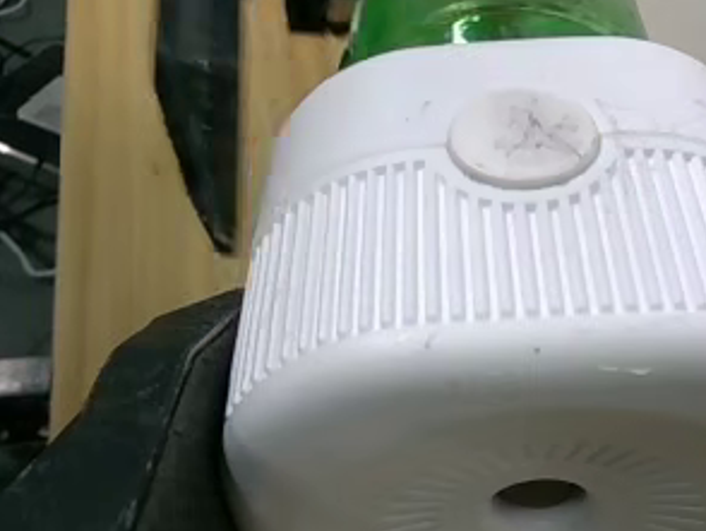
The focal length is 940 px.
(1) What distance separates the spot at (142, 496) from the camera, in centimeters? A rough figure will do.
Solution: About 7 cm.
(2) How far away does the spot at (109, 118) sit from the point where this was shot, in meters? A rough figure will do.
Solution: Maybe 0.47 m.
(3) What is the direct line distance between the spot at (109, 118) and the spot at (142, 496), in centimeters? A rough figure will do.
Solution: approx 43 cm
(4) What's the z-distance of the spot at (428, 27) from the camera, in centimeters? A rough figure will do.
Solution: Roughly 11 cm.
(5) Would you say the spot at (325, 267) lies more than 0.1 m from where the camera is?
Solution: Nope
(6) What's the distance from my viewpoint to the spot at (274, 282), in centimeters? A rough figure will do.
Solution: It's 8 cm away.
